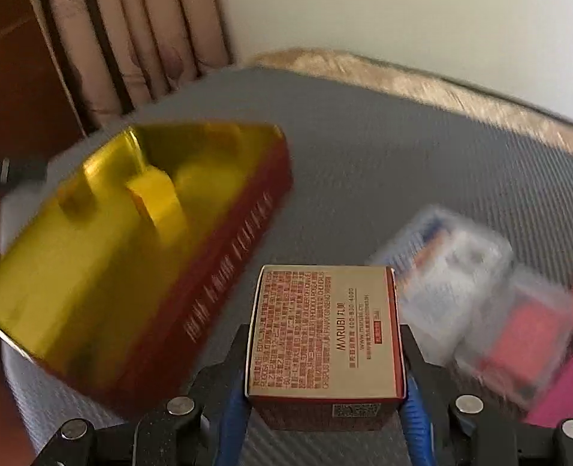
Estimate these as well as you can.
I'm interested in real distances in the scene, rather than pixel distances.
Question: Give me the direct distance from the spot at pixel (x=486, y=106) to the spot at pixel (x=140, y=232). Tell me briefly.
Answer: Just about 0.402 m.

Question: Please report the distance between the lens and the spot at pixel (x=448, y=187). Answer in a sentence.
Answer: I'd say 0.284 m.

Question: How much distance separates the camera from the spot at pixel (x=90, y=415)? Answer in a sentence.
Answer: I'd estimate 0.190 m.

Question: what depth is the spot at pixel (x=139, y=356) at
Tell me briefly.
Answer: About 0.161 m.

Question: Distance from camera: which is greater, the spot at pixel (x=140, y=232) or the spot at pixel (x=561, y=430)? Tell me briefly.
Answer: The spot at pixel (x=140, y=232), I'd say.

